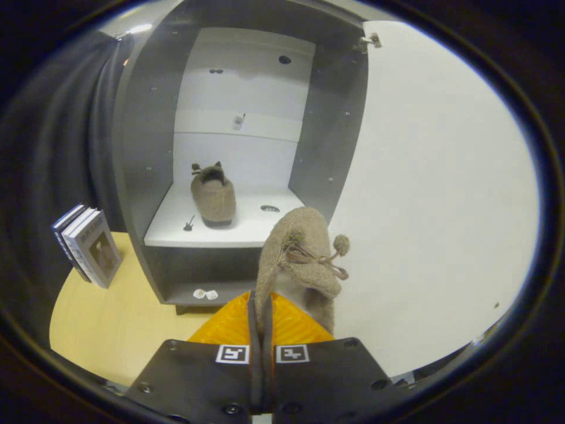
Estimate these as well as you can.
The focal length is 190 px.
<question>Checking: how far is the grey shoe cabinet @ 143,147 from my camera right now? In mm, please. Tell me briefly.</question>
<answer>Estimated at 217 mm.</answer>
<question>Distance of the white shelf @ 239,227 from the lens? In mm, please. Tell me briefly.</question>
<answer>327 mm or so.</answer>
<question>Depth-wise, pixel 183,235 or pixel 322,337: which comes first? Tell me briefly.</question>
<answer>Pixel 322,337 is closer.</answer>
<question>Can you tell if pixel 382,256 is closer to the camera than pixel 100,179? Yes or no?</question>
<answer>Yes.</answer>
